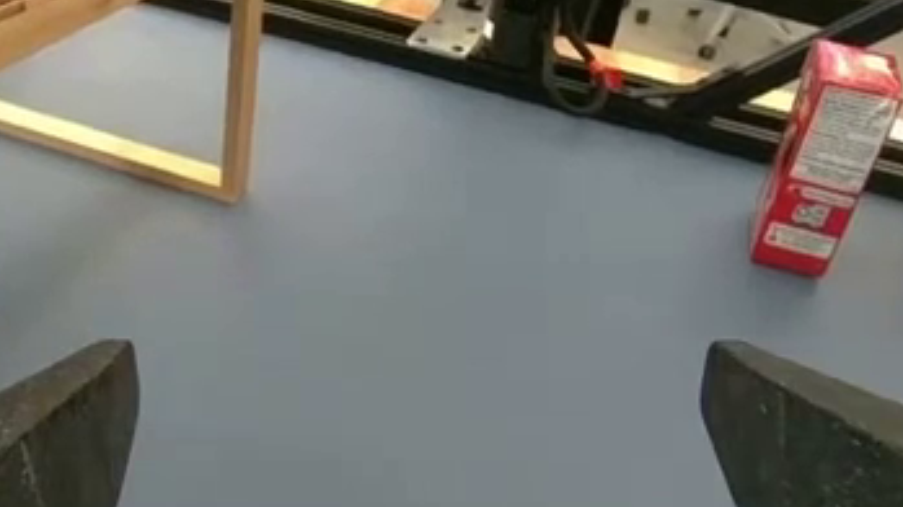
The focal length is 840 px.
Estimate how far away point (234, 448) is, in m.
0.34
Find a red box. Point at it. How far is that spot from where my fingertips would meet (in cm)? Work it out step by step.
Where the fingertips would meet: pixel (426, 378), depth ≈ 11.0 cm
Red box: pixel (849, 94), depth ≈ 44.7 cm
Forward = object depth - fingertip depth = 44.7 - 11.0 = 33.7 cm
Right of the fingertips ≈ 25.9 cm
Down from the fingertips ≈ -9.3 cm
Total distance = sqrt(forward^2 + right^2 + down^2) = sqrt(33.7^2 + 25.9^2 + (-9.3)^2) = 43.5 cm
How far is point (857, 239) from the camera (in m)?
0.56
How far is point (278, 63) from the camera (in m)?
0.66
